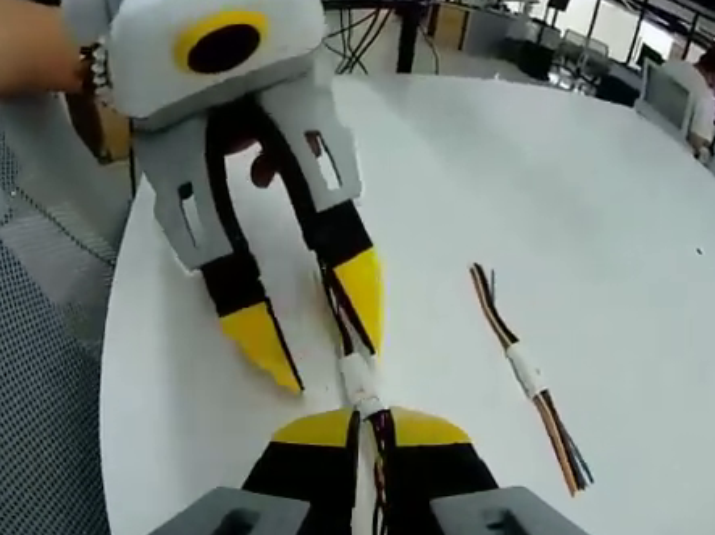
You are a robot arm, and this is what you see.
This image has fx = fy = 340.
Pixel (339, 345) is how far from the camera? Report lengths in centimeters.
Approximately 18.4 cm.
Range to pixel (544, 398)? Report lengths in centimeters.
15.9 cm.
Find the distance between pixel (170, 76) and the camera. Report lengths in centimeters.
Its depth is about 8.2 cm.
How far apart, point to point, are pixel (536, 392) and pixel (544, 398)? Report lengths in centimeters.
My estimate is 0.7 cm.
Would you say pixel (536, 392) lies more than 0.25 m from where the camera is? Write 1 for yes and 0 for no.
0
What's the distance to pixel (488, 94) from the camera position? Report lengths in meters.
Estimated at 0.506 m.
